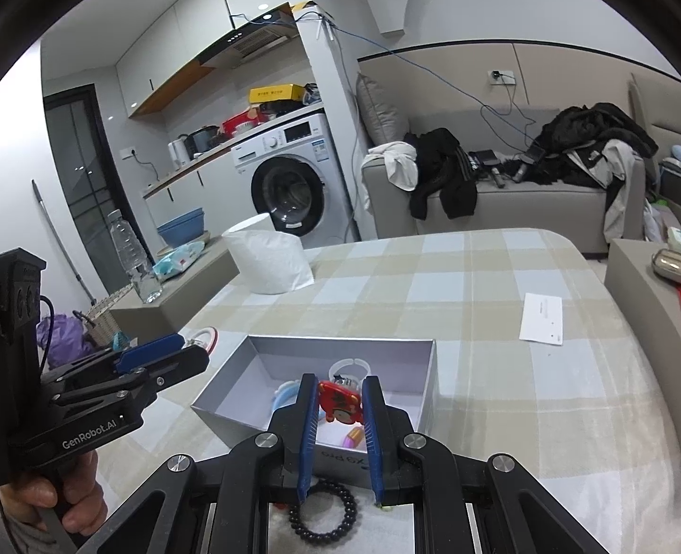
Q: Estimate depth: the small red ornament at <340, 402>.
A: Roughly 11.5 centimetres.
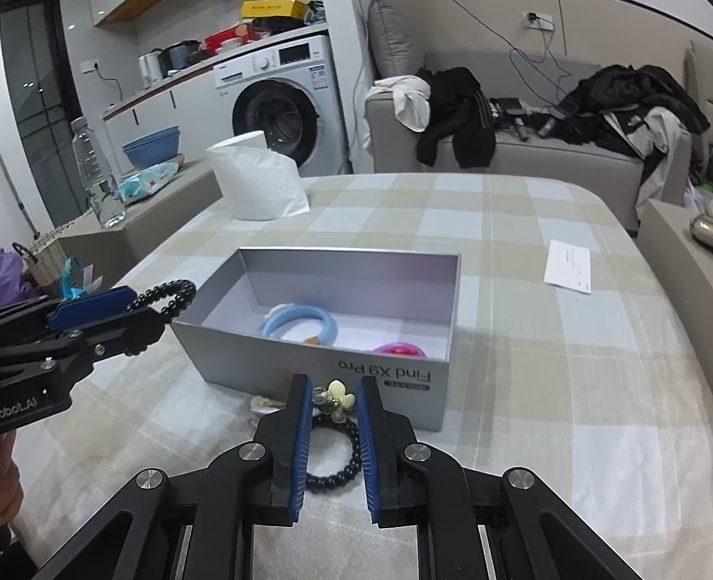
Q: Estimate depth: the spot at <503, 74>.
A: Roughly 128.4 centimetres.
